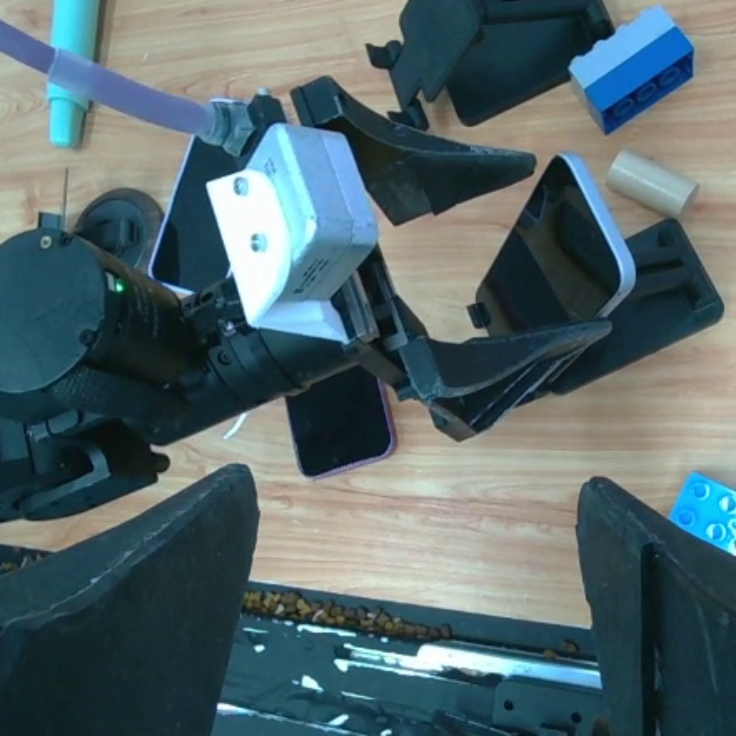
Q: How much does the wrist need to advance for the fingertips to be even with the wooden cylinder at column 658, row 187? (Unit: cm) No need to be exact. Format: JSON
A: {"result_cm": 28}
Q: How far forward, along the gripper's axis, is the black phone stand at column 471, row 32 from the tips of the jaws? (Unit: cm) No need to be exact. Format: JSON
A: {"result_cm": 34}
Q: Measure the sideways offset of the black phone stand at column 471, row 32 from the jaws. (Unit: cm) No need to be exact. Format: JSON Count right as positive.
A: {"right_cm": 2}
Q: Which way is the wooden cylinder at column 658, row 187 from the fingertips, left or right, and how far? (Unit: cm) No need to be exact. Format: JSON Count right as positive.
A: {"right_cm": 13}
